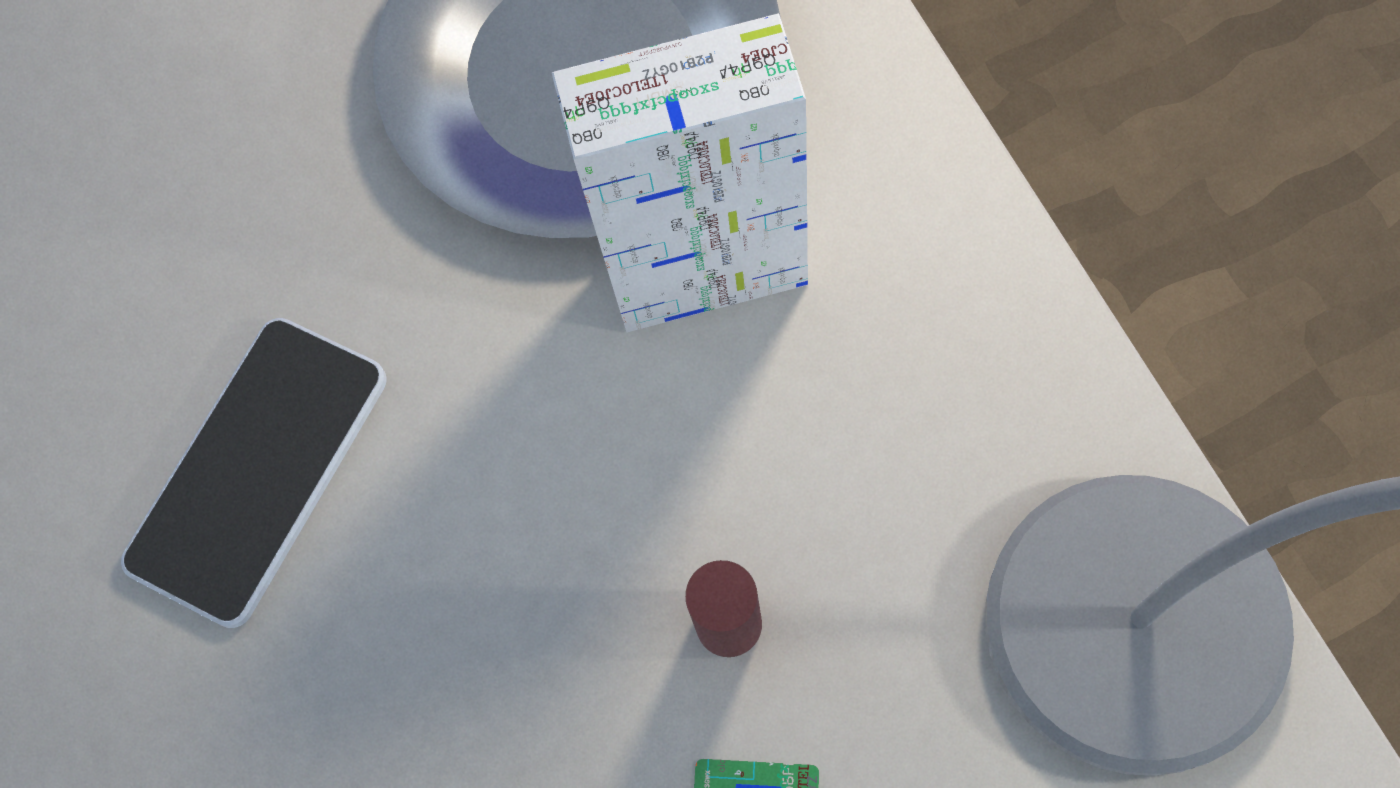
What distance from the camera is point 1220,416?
1521 millimetres

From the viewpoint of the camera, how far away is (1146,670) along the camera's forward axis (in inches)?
27.08

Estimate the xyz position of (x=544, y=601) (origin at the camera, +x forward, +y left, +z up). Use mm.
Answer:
(734, 71, -94)

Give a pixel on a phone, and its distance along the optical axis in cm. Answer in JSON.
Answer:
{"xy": [254, 472], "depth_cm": 75.5}

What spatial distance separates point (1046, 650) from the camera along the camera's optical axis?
69.3 centimetres

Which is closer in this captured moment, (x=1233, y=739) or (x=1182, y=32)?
(x=1233, y=739)

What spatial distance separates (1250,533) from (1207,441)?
101.6 cm

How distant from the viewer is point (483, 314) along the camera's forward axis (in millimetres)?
782

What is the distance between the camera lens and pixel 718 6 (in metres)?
0.816

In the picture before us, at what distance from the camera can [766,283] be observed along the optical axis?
760 millimetres

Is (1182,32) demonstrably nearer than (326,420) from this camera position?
No

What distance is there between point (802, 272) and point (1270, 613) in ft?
0.843

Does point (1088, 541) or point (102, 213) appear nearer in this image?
point (1088, 541)

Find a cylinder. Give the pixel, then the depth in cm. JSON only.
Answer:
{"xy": [724, 608], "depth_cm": 66.4}

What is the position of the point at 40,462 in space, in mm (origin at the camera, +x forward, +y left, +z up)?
(772, 316, -33)

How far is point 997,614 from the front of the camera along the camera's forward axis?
0.701 meters

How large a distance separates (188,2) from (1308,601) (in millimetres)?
1096

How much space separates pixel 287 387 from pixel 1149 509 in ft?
1.319

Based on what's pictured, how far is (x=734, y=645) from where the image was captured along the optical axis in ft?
2.278
